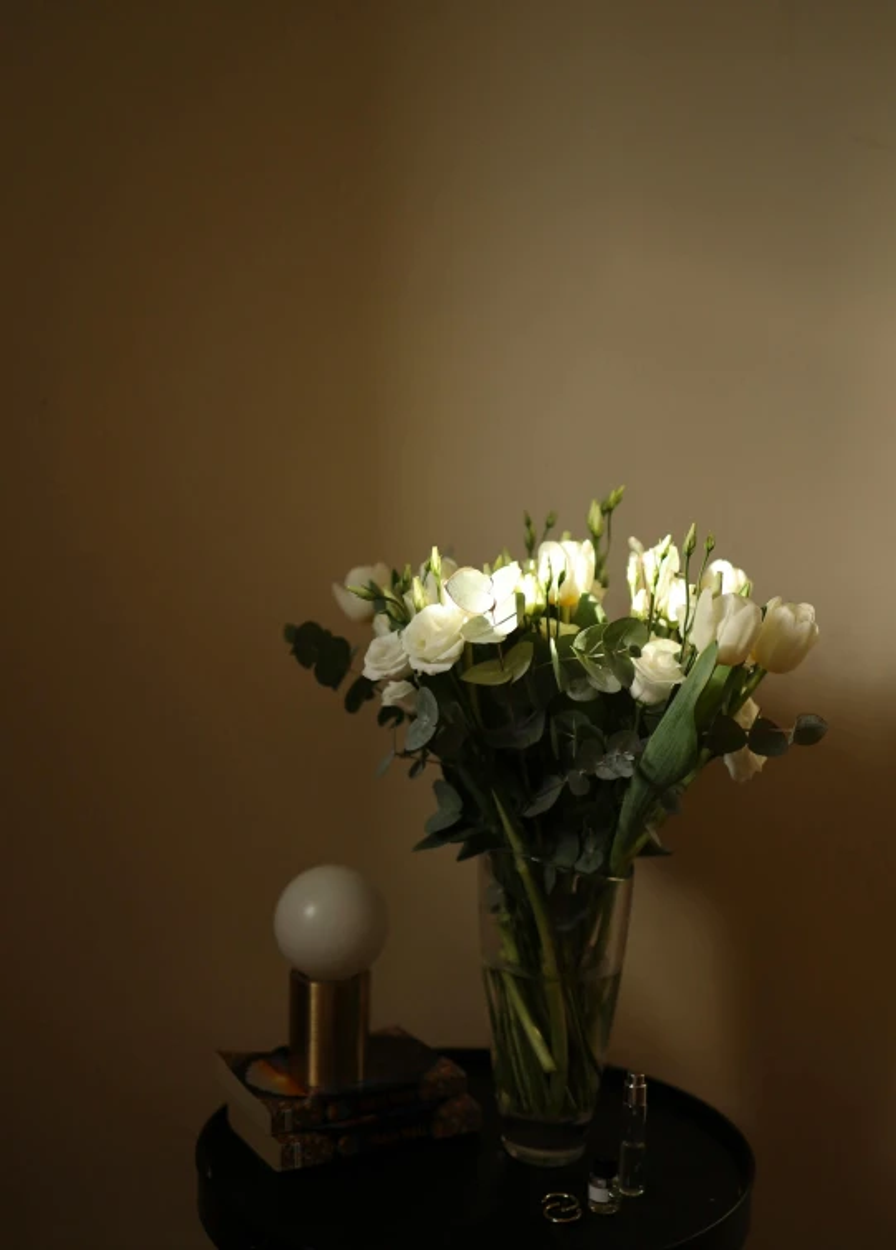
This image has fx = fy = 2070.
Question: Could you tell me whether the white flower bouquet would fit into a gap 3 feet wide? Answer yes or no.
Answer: yes

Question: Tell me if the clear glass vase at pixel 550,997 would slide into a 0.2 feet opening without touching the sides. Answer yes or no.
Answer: no

